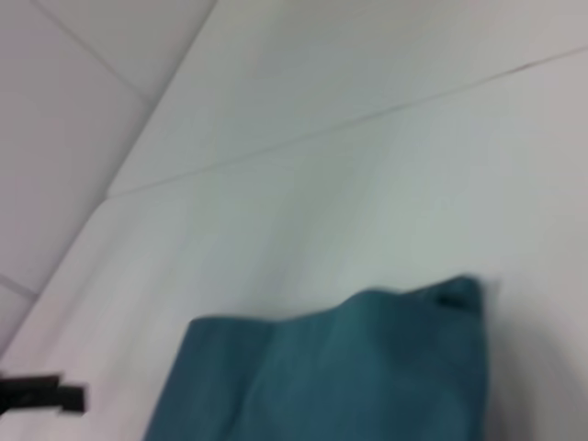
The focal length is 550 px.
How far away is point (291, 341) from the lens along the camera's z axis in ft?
1.278

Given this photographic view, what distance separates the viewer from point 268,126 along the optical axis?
0.633m

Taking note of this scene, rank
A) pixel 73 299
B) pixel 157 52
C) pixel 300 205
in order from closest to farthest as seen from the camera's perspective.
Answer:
1. pixel 300 205
2. pixel 73 299
3. pixel 157 52

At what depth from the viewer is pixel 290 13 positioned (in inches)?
30.97

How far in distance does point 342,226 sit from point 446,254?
0.350 ft

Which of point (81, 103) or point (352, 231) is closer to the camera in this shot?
point (352, 231)

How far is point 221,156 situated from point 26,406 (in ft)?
1.156

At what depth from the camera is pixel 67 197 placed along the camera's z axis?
90.1cm

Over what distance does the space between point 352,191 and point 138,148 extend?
0.578 meters

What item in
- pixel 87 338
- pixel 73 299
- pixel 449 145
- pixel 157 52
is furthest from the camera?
pixel 157 52

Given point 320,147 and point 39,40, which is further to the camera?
point 39,40

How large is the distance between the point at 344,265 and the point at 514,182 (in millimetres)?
130

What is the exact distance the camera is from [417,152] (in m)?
0.426

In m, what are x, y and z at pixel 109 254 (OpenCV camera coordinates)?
(-0.252, 0.042, 0.745)

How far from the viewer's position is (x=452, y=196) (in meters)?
0.374

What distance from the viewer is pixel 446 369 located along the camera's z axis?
29.0 cm

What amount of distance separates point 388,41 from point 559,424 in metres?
0.407

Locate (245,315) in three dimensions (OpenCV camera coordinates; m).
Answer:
(-0.044, 0.076, 0.456)

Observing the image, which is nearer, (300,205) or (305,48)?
(300,205)

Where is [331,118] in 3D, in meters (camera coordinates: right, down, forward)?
(0.031, -0.103, 0.546)

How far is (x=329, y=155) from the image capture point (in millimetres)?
509

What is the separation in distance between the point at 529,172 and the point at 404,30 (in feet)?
0.844

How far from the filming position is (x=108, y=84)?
958 mm
